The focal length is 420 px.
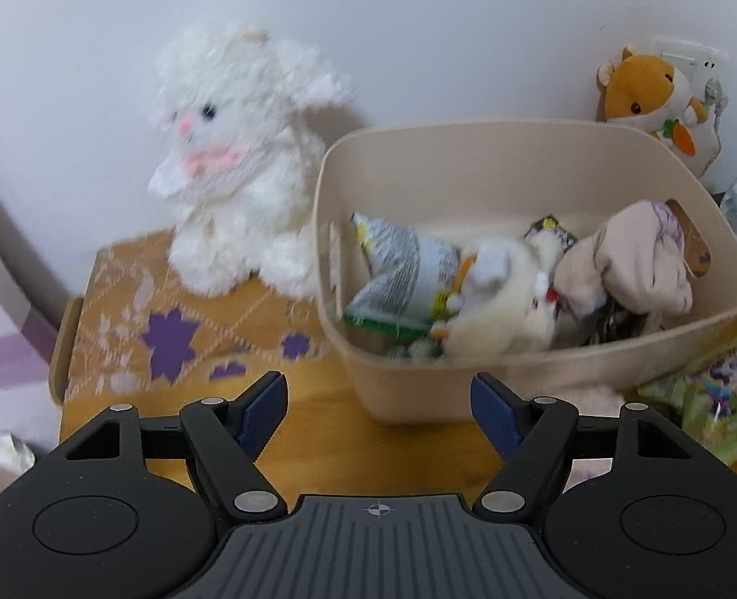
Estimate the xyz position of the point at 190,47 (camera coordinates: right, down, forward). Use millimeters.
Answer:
(-131, -180, 242)

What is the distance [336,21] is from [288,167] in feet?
0.45

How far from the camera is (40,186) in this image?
31.7 cm

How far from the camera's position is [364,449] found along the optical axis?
297 millimetres

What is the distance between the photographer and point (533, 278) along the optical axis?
26.1 cm

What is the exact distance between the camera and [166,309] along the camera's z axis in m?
0.37

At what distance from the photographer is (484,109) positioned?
41.2 cm

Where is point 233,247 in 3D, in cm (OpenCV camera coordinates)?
(-11.2, -4.2, 33.1)

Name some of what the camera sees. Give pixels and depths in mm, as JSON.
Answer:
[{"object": "cream plush toy", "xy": [499, 300], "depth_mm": 263}, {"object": "patterned cloth", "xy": [157, 317], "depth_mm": 363}, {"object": "bundled pale cloth", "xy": [634, 261], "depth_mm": 230}, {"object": "green picture packet", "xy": [729, 401], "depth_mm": 207}, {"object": "white fluffy rabbit", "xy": [241, 165], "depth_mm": 266}, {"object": "foil snack bag", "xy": [404, 272], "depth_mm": 293}]

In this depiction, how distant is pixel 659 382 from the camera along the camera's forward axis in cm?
25.4

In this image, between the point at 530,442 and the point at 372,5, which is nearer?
the point at 530,442

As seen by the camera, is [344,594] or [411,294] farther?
[411,294]

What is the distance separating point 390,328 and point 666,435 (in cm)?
22.9

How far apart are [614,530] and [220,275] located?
34.3cm

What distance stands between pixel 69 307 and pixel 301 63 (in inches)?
13.55

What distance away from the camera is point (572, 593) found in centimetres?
4.0

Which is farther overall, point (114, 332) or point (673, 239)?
point (114, 332)

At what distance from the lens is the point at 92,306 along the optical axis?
37.1 cm
